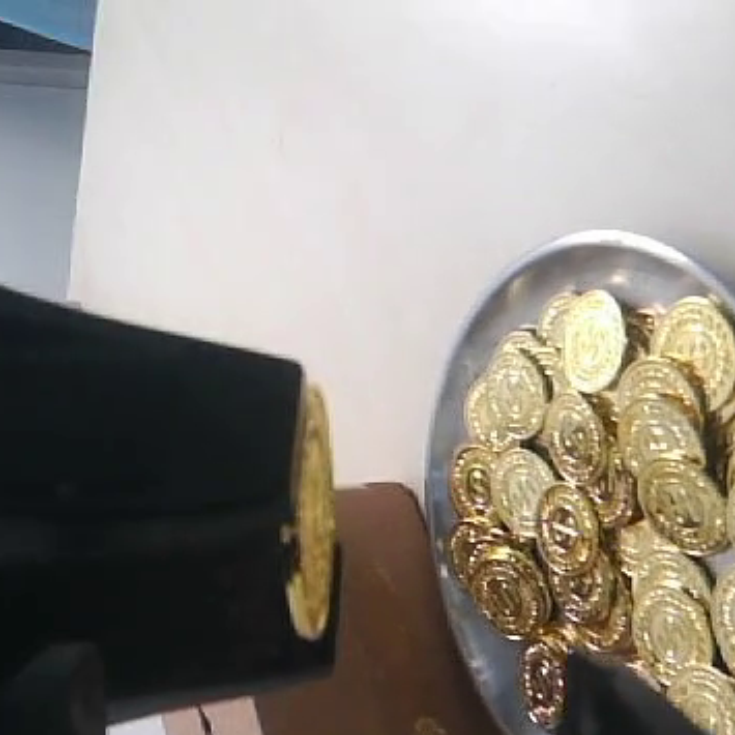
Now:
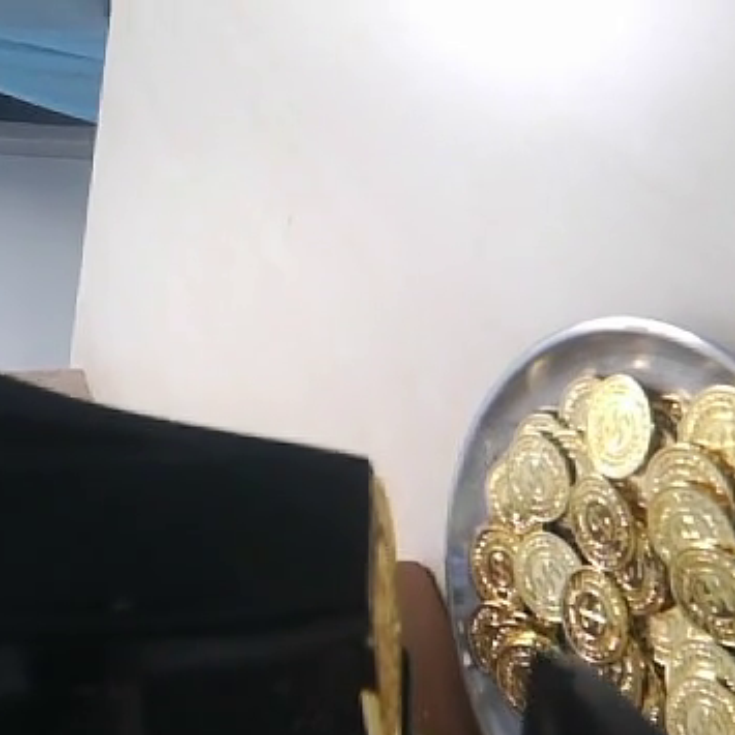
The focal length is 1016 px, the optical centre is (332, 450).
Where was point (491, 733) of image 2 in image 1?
[466, 643]
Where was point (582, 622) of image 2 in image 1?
[555, 535]
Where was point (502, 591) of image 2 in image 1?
[479, 508]
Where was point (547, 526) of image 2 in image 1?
[524, 443]
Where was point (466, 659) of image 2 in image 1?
[444, 574]
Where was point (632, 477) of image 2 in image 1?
[605, 391]
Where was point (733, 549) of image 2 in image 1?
[699, 460]
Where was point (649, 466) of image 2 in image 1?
[621, 380]
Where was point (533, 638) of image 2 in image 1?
[508, 553]
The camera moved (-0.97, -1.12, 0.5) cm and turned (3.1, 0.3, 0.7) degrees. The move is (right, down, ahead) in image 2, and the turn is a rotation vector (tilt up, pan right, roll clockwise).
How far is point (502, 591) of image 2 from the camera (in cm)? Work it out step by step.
In image 1: (479, 508)
Lens distortion: small
Corrected for the turn = (479, 508) rotated by (-3.1, -0.3, -0.7) degrees = (475, 562)
Disparity in y = 562 - 591 = -29 px
Pixels from centre = 562 - 450 = 112 px
Depth = (focal length × move down - pixels from centre × move ahead) / disparity = (1016 × (-1.12) - 112 × 0.5) / (-29) = (-1137.92 - 56) / (-29) = -1193.92 / (-29) = 41.2 cm
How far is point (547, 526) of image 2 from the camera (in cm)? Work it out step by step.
In image 1: (524, 443)
Lens distortion: small
Corrected for the turn = (524, 443) rotated by (-3.1, -0.3, -0.7) degrees = (519, 496)
Disparity in y = 496 - 526 = -30 px
Pixels from centre = 496 - 450 = 46 px
Depth = (focal length × move down - pixels from centre × move ahead) / disparity = (1016 × (-1.12) - 46 × 0.5) / (-30) = (-1137.92 - 23) / (-30) = -1160.92 / (-30) = 38.7 cm
